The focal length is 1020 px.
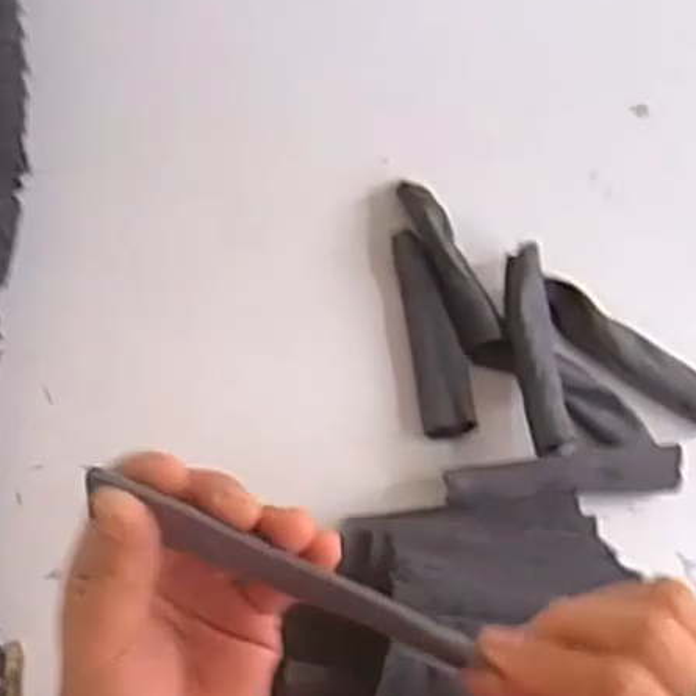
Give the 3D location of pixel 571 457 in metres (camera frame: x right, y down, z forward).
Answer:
(0.144, 0.071, 0.668)

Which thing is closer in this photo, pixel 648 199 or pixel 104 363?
pixel 104 363

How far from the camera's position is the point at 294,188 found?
0.79 meters

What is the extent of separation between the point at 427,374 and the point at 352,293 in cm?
8.7

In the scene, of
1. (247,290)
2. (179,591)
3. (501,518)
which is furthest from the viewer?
(247,290)

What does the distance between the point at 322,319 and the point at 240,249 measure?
0.292 feet

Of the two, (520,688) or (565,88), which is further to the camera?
(565,88)

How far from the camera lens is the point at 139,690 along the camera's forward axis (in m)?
0.32

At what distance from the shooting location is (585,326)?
0.71 m

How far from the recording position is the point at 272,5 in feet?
3.00

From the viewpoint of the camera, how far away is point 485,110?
2.678 feet

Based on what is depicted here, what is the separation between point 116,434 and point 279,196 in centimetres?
22.6

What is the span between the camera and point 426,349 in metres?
0.70

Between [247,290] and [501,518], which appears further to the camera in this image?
[247,290]

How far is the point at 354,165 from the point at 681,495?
1.098 feet

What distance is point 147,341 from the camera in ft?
2.40

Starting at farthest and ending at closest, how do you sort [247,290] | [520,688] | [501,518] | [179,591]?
1. [247,290]
2. [501,518]
3. [179,591]
4. [520,688]

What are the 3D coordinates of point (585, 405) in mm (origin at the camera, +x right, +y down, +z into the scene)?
(156, 38, 685)

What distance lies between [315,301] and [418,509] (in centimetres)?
17.3

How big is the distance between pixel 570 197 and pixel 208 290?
0.907ft

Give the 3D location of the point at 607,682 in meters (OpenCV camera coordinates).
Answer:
(0.070, 0.090, 0.276)

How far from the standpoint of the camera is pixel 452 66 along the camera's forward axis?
0.84 metres

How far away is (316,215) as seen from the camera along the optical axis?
77.2cm
